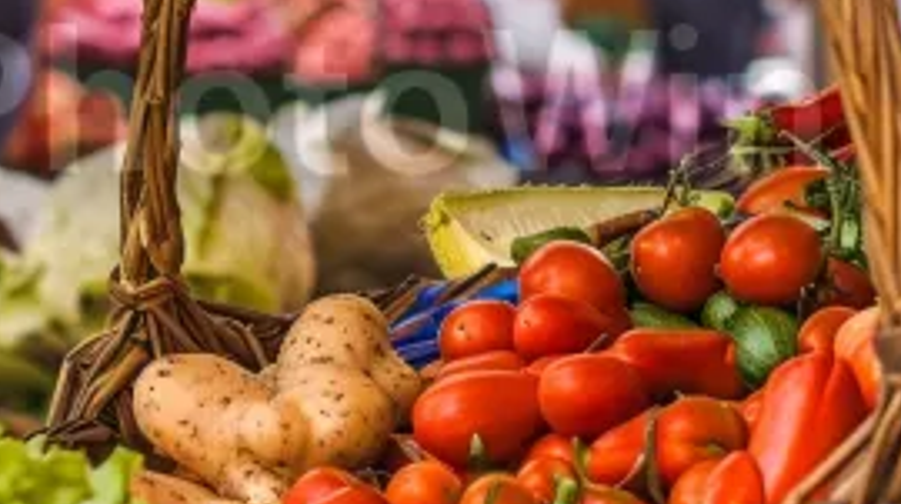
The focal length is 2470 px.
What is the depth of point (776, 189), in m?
2.50
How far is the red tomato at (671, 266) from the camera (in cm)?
236.9
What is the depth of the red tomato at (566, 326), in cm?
225.2
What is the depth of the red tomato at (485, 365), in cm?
219.7
